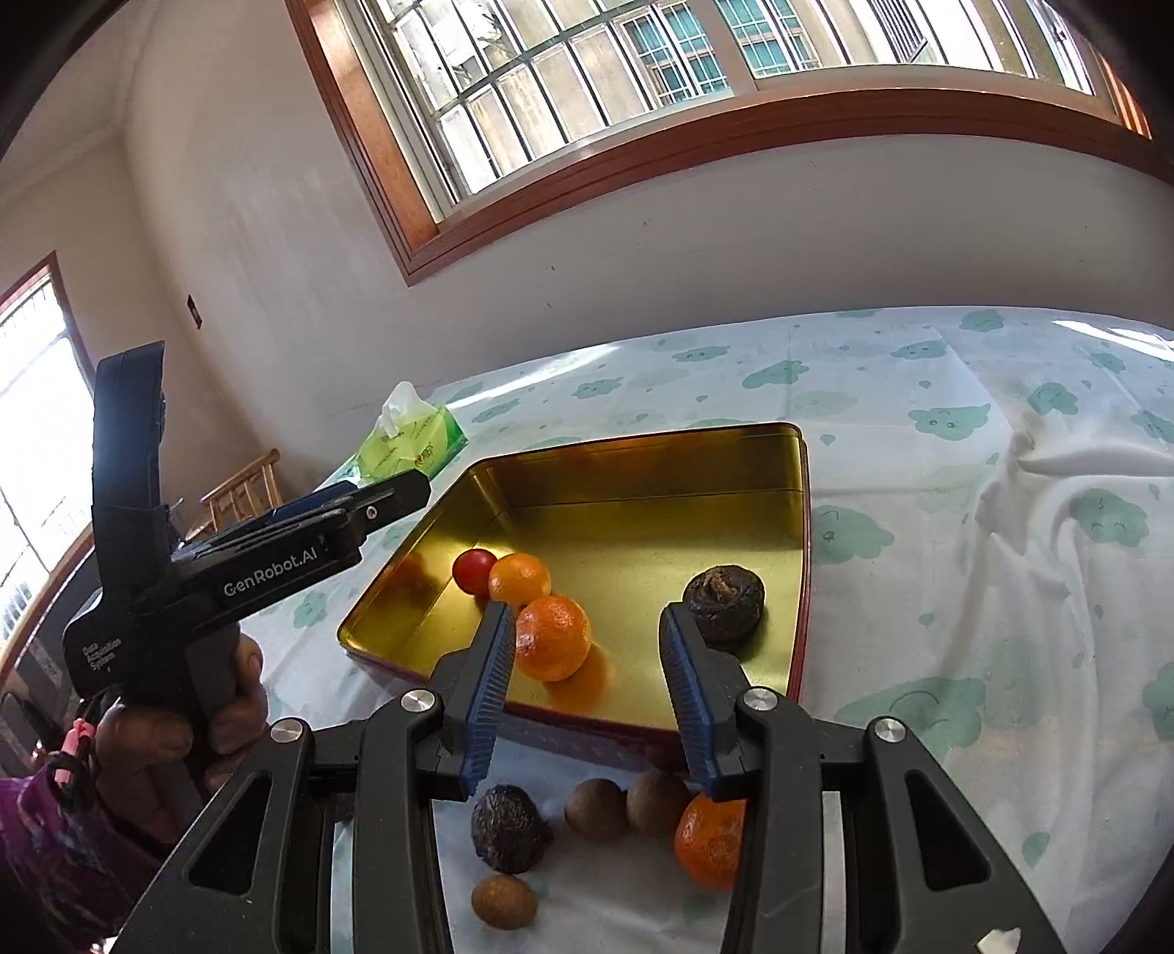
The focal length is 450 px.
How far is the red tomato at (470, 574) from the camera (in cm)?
28.4
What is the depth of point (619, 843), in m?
0.13
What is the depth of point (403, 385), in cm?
45.2
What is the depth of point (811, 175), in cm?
42.3
